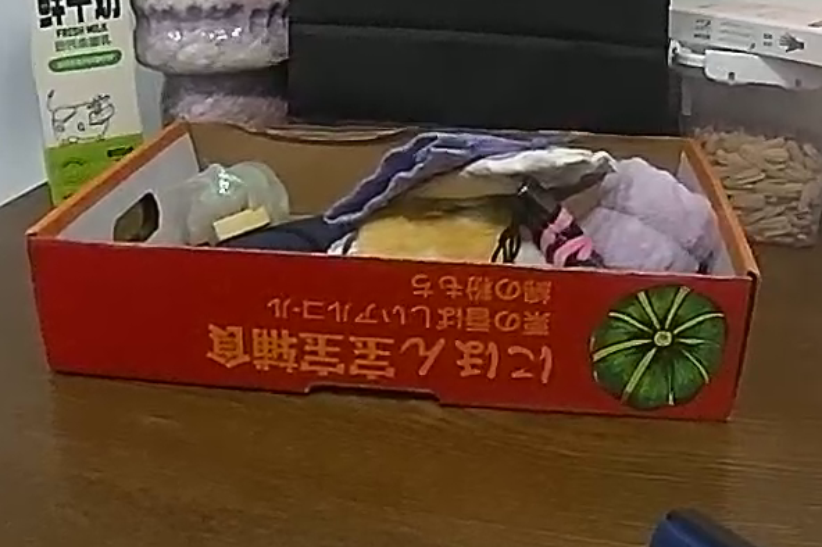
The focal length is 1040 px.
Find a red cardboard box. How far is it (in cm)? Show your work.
Location: (456, 333)
Endpoints: (27, 244), (755, 283)
Apparent size = √((755 - 27)² + (283 - 244)²) = 729 px
Actual size ≈ 32.0 cm
Depth = focal length × actual size / apparent size = 1040 × 32.0 / 729 = 45.7 cm
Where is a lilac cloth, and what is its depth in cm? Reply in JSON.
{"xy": [433, 152], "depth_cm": 46.2}
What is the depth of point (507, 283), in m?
0.42
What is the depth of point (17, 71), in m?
0.91
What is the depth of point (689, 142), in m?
0.59
